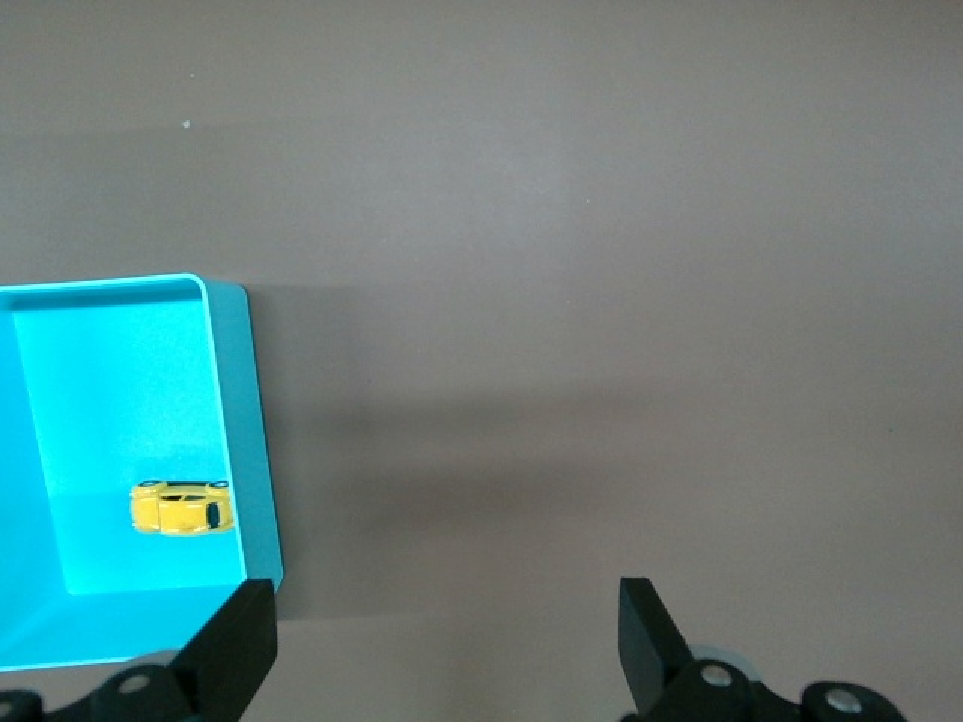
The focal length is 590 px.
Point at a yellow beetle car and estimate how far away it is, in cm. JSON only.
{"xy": [166, 507], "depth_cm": 53.1}
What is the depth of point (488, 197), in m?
0.531
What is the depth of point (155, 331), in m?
0.549
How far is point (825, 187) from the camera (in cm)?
53.2
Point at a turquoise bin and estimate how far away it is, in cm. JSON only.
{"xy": [128, 375], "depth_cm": 55.5}
